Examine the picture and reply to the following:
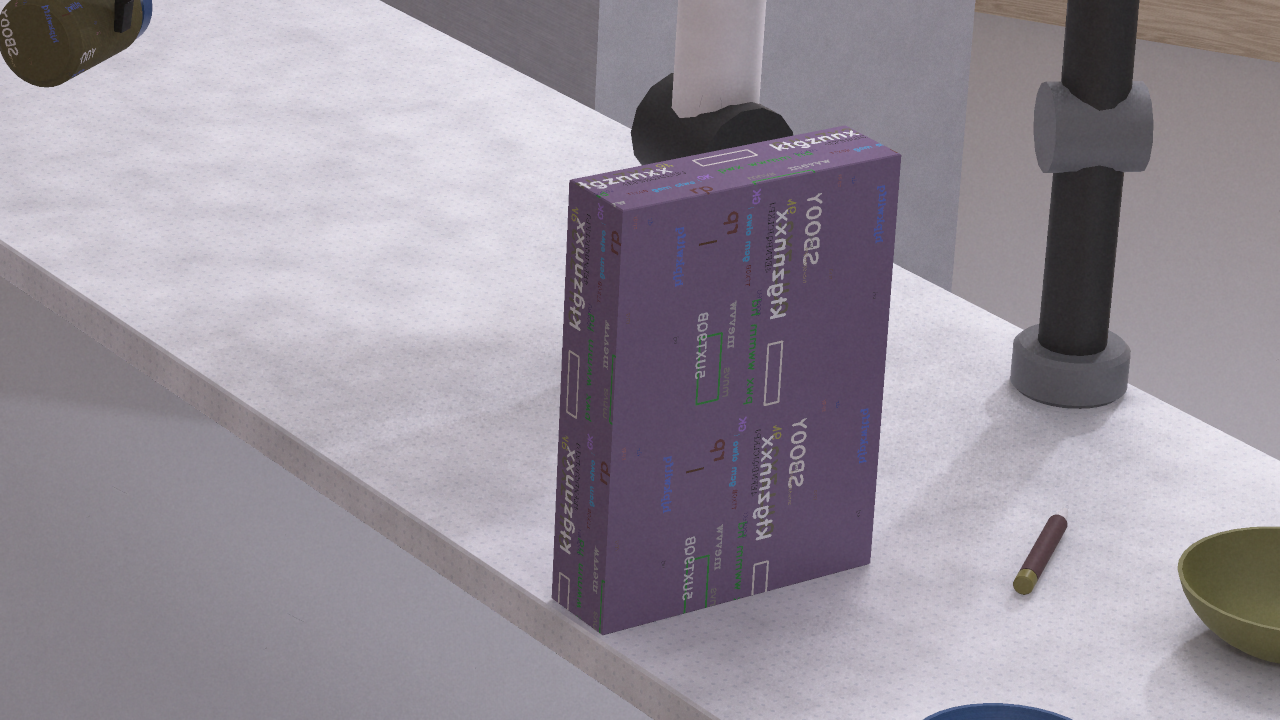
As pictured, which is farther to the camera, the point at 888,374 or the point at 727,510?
the point at 888,374

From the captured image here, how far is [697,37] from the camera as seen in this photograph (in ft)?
9.558

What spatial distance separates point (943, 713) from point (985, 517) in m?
0.347

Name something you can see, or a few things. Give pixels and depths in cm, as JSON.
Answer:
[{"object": "box", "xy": [722, 374], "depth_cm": 258.3}]

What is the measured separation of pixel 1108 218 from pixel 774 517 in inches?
16.32

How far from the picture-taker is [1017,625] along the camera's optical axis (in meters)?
2.645

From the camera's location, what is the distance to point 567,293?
2562mm

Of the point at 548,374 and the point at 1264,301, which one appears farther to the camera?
the point at 1264,301

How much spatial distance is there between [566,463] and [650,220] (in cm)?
18.4

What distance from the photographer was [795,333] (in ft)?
8.549

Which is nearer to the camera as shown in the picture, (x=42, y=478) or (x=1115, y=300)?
(x=42, y=478)

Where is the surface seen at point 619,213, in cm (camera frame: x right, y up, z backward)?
(-1.2, 8.8, -249.5)

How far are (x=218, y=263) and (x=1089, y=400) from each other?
0.668 meters

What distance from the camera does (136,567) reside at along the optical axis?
407.6cm

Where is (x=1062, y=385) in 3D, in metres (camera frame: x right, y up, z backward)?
(0.299, -0.018, -2.951)

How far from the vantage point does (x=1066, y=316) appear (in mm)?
2950

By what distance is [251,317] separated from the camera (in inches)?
119.82

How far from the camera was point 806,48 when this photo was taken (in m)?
4.322
